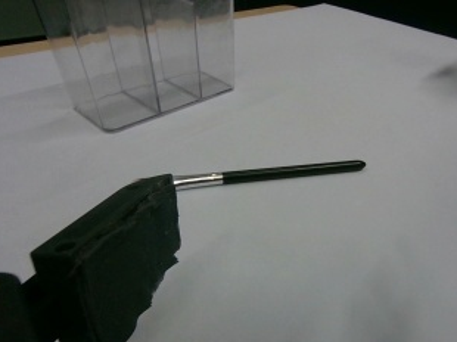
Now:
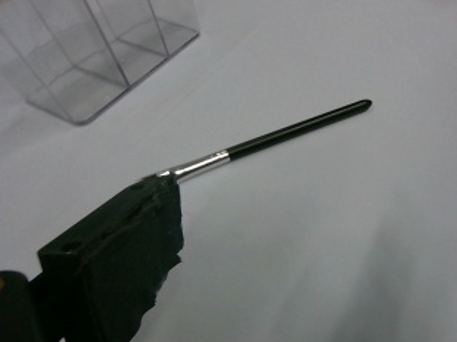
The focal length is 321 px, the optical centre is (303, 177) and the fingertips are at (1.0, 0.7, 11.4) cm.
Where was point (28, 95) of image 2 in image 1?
[78, 104]
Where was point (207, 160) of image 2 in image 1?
[203, 178]
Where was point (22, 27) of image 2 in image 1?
[96, 60]
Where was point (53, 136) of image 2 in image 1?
[82, 136]
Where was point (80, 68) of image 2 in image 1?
[127, 93]
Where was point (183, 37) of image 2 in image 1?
[218, 88]
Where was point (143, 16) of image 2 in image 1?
[191, 69]
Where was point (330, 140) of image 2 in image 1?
[319, 186]
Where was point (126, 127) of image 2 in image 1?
[144, 142]
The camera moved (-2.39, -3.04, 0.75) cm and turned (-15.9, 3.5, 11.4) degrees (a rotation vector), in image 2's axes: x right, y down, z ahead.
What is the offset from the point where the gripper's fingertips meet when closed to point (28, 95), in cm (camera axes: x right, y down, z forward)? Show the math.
In image 1: (78, 104)
Lens distortion: small
Without the rotation = (78, 104) rotated by (15.9, -3.5, -11.4) degrees = (3, 53)
Parallax in y = 53 - 95 = -42 px
Pixels from centre = 53 - 177 = -124 px
Depth = (focal length * move down - pixels from centre * move ahead) / parallax = (321 * (-3.04) - (-124) * 0.75) / (-42) = (-975.84 - (-93)) / (-42) = -882.84 / (-42) = 21.0 cm
Right of the camera: about -18.2 cm
Down from the camera: about -5.4 cm
Offset = (right, down, depth) - fingertips = (-18.2, -5.4, 21.0) - (1.0, 0.7, 11.4) = (-19.2, -6.1, 9.6) cm
Is that point where the fingertips would close? no
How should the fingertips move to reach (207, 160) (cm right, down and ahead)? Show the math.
In image 1: (203, 178)
Lens distortion: small
Without the rotation = (203, 178) rotated by (15.9, -3.5, -11.4) degrees = (171, 110)
Parallax in y = 110 - 160 = -50 px
Pixels from centre = 110 - 177 = -67 px
Depth = (focal length * move down - pixels from centre * move ahead) / parallax = (321 * (-3.04) - (-67) * 0.75) / (-50) = (-975.84 - (-50.25)) / (-50) = -925.59 / (-50) = 18.5 cm
Right of the camera = (x - centre x) * depth / focal length = (207 - 303) * 18.5 / 321 = -5.5 cm
Down from the camera = (y - centre y) * depth / focal length = (160 - 177) * 18.5 / 321 = -1.0 cm
Offset = (right, down, depth) - fingertips = (-5.5, -1.0, 18.5) - (1.0, 0.7, 11.4) = (-6.5, -1.7, 7.1) cm
Is that point where the fingertips would close? no
